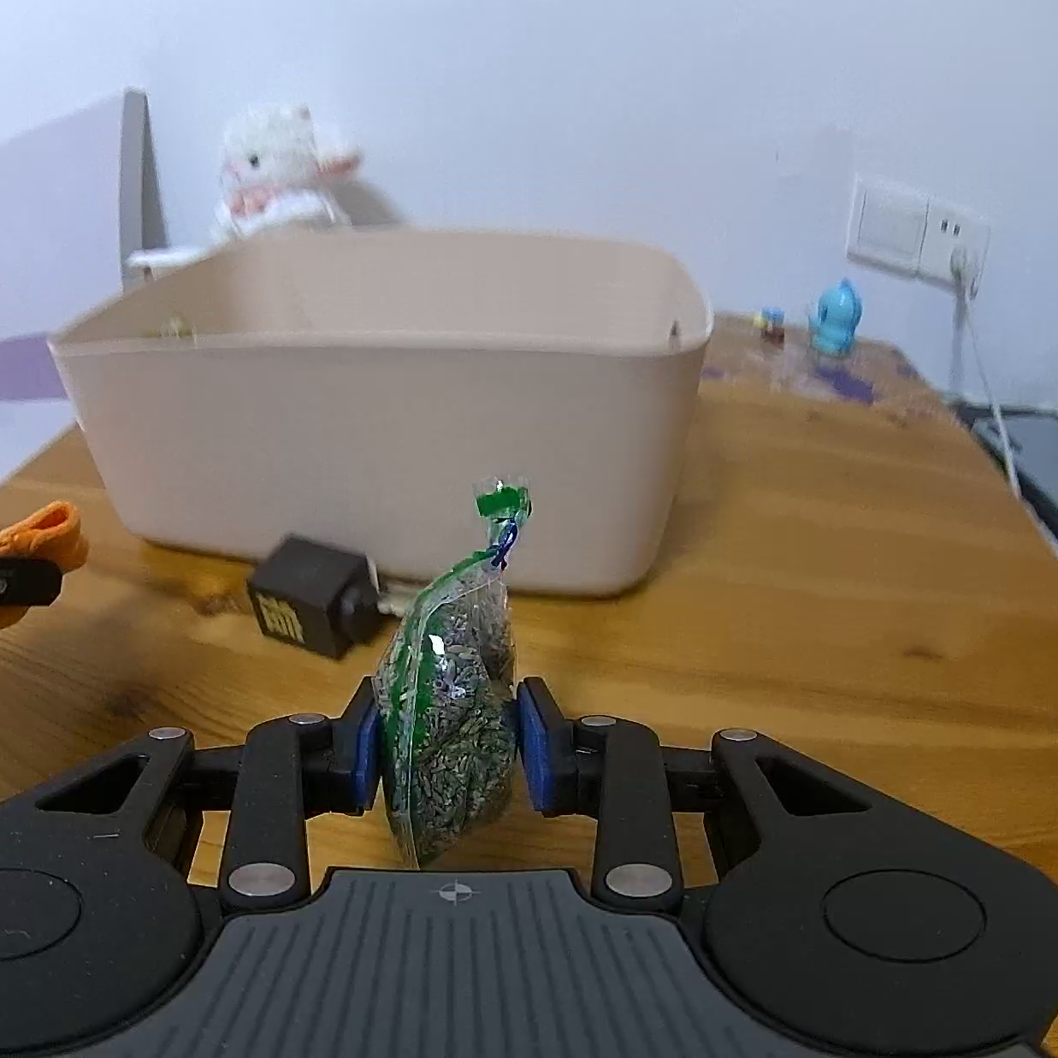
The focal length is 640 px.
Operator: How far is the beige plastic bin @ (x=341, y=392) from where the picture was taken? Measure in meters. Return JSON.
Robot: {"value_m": 0.208}
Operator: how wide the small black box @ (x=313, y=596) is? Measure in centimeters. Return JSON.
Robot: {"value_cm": 5.4}
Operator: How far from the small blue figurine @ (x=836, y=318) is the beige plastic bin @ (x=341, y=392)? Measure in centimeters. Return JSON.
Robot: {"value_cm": 50.8}
